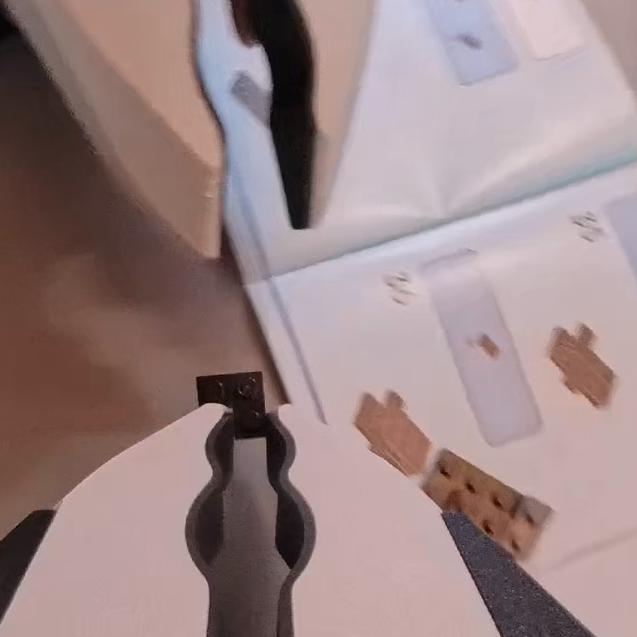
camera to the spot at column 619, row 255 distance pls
approximately 19.5 centimetres
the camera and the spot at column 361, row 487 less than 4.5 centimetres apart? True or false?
false
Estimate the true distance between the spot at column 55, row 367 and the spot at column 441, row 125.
approximately 13.4 centimetres
